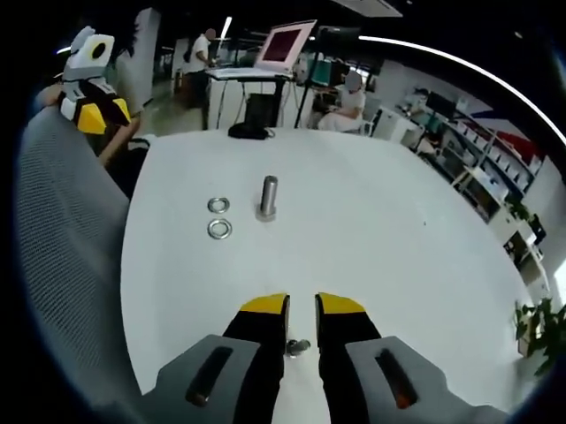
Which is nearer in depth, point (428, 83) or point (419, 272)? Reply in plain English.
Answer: Of the two, point (428, 83) and point (419, 272), the one nearest the camera is point (419, 272).
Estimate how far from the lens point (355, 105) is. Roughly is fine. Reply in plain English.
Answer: The estimated depth of point (355, 105) from the camera is 1924 millimetres.
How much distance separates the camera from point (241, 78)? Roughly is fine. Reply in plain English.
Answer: From where the picture was taken, point (241, 78) is about 460 millimetres away.
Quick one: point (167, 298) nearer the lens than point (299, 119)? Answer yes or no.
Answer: Yes.
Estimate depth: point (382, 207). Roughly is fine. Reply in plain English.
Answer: From the viewpoint of this photo, point (382, 207) is 392 millimetres away.
